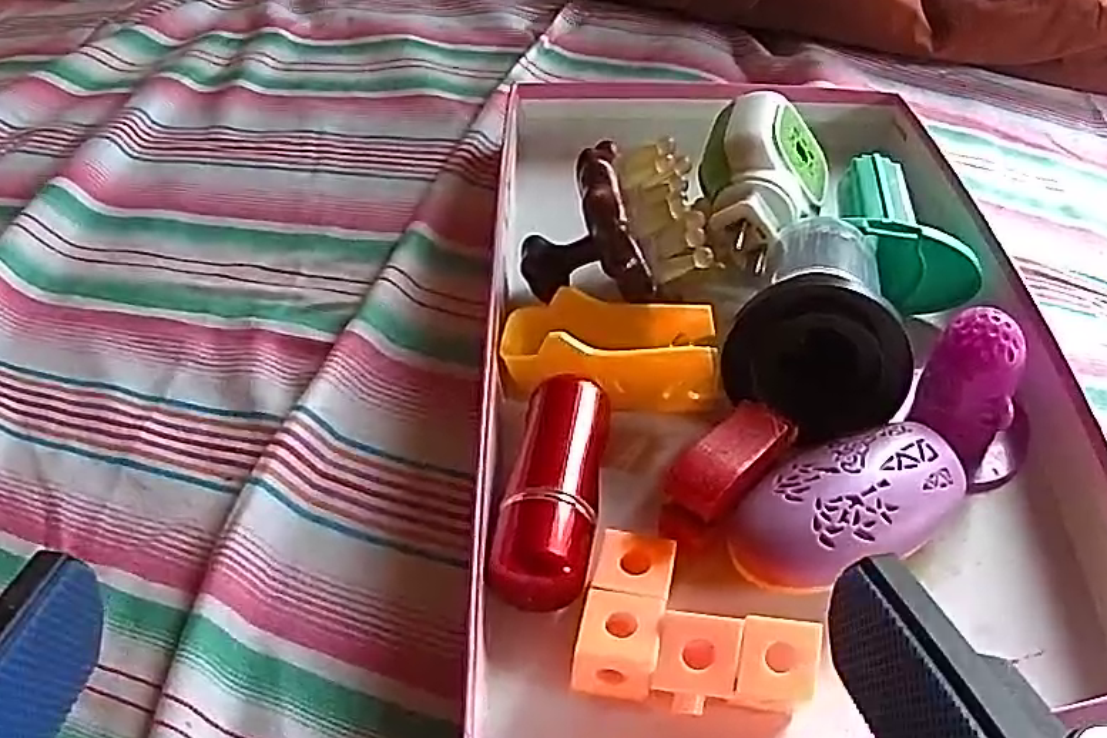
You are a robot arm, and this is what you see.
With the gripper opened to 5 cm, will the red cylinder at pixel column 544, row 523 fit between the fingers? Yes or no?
yes
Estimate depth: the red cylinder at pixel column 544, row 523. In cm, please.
22
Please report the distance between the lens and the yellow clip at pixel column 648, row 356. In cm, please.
26
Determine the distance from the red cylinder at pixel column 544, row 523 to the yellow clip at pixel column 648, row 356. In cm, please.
7
